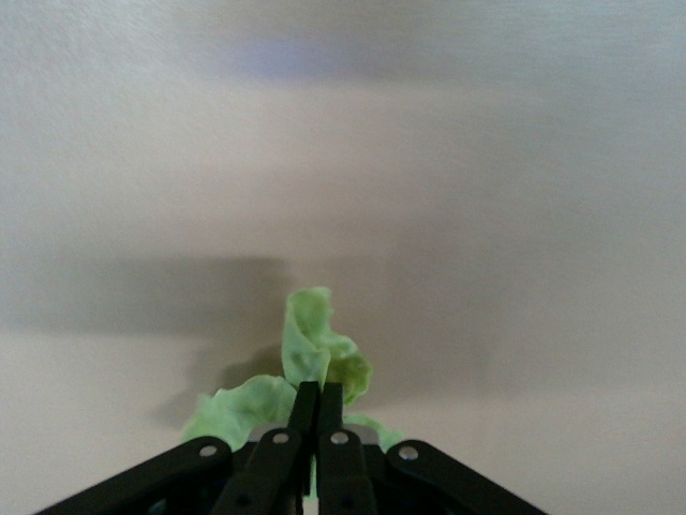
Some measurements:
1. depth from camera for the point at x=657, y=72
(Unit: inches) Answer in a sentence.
The depth is 6.0 in.
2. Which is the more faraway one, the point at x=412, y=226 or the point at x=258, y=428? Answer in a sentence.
That's the point at x=412, y=226.
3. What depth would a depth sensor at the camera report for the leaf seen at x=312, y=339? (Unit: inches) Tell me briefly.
Looks like 6.7 in.
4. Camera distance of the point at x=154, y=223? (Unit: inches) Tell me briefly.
Somewhere near 6.5 in.
